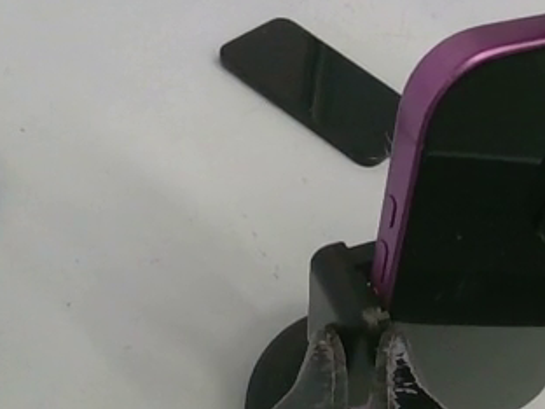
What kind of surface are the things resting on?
A plain white surface
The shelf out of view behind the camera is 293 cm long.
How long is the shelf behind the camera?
The shelf is 293 cm long.
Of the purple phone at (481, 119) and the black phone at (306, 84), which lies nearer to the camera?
purple phone
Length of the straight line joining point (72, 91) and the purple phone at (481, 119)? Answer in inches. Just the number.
15.8
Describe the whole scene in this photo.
A phone with a purple edge and a dark screen rests upright on a black stand at the right. A flat, shiny black slab that looks like another phone lies on the white surface behind it. The tips of a gripper show at the bottom edge.
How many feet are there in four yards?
12 feet
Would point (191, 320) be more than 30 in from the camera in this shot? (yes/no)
No.
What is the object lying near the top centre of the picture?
It is a flat, shiny black slab with rounded corners that looks like a phone.
